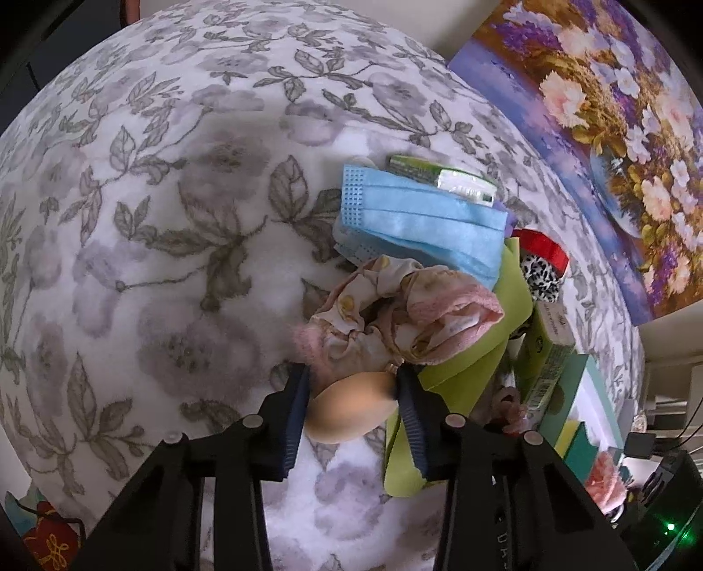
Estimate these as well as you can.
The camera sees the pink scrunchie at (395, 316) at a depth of 0.119m.
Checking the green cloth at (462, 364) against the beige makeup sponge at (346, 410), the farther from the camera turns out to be the green cloth.
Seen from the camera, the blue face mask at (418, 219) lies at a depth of 0.122m.
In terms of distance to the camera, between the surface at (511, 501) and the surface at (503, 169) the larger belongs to the surface at (503, 169).
